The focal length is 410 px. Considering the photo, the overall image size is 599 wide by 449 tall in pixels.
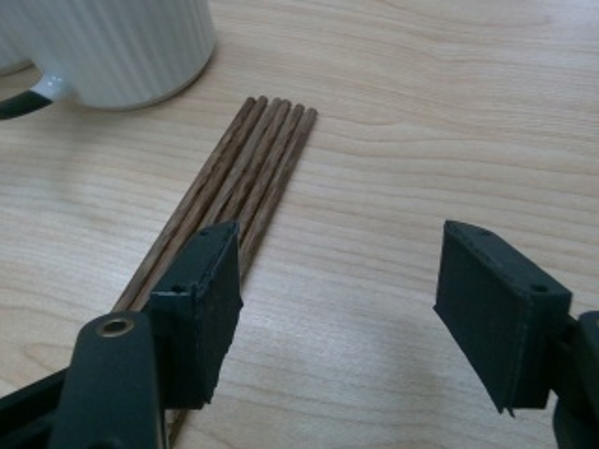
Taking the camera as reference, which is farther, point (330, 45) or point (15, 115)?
point (330, 45)

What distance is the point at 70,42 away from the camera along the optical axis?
0.515 feet

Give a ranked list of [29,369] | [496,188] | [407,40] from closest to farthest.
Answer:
1. [29,369]
2. [496,188]
3. [407,40]

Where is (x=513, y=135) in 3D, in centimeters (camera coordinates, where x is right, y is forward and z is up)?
(9.1, 17.1, 3.8)

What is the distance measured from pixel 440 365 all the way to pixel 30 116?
210mm

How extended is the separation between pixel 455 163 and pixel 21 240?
0.577ft

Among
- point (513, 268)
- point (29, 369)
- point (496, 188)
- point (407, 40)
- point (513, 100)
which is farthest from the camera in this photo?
point (407, 40)

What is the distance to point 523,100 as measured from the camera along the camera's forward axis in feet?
0.593

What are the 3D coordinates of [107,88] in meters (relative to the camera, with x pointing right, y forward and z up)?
(-0.083, 0.178, 0.059)

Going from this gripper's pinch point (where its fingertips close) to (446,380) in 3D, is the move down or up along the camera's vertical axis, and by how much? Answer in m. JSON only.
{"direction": "down", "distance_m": 0.041}

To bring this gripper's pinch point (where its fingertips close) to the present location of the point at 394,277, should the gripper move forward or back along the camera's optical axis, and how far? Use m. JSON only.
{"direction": "forward", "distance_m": 0.029}

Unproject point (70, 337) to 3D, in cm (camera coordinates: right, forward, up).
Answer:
(-7.7, 13.8, -3.8)

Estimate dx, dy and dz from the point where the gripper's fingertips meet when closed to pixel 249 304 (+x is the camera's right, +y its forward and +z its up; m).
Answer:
(-0.027, 0.027, -0.021)

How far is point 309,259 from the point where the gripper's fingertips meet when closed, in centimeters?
3.6

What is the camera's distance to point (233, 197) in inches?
6.20

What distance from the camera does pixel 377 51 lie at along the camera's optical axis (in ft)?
0.671

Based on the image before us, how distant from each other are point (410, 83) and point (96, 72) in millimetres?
139

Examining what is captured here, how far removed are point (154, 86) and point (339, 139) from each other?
3.42 inches

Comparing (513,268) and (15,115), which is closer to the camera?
(513,268)

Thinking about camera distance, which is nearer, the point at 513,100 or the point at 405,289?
the point at 405,289

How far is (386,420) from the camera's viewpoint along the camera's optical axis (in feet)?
0.388

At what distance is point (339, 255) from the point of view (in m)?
0.147

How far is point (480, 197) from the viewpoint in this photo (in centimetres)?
15.6

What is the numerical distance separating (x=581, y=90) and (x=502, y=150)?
5.5 cm

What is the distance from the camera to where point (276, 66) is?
0.204 meters

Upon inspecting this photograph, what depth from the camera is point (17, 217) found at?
0.545 ft
